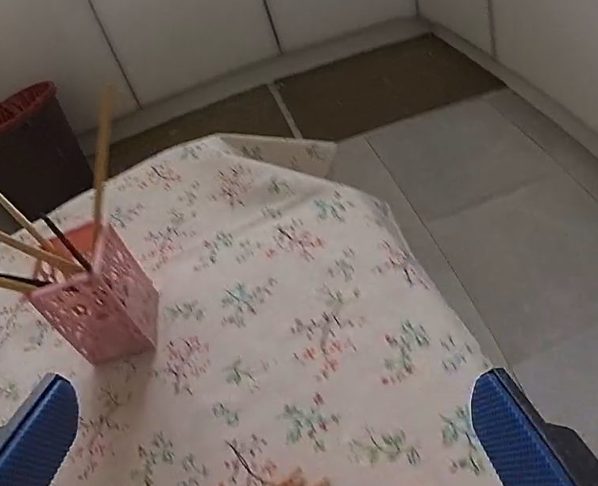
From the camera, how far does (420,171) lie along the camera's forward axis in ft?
2.943

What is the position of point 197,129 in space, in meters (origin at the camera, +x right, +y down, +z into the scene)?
(-0.262, -0.294, 1.229)

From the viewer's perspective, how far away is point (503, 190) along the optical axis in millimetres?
803

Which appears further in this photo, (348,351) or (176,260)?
(176,260)

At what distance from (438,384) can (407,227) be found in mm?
510

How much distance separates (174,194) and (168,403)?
0.267 meters

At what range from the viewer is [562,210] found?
2.408 feet

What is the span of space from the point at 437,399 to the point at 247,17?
111.2cm

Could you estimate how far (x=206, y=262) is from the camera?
0.465 metres

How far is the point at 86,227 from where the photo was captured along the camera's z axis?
388 millimetres

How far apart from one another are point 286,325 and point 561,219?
0.564 meters

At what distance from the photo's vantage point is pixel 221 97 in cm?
130.3

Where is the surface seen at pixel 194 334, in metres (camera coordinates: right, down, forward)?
(-0.088, 0.078, 0.404)

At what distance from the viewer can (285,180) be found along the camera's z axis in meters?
0.510

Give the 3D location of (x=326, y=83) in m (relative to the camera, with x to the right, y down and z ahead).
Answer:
(0.075, -0.416, 1.235)

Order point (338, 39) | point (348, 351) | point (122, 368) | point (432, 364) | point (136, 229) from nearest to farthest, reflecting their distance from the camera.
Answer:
point (432, 364) < point (348, 351) < point (122, 368) < point (136, 229) < point (338, 39)

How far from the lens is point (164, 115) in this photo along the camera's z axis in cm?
129.5

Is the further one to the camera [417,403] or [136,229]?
[136,229]

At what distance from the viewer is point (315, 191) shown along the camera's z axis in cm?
49.6

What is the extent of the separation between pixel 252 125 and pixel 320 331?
887 mm

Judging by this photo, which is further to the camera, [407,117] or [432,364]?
[407,117]

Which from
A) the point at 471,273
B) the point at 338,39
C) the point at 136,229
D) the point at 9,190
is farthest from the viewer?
the point at 338,39

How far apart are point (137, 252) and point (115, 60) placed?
854mm
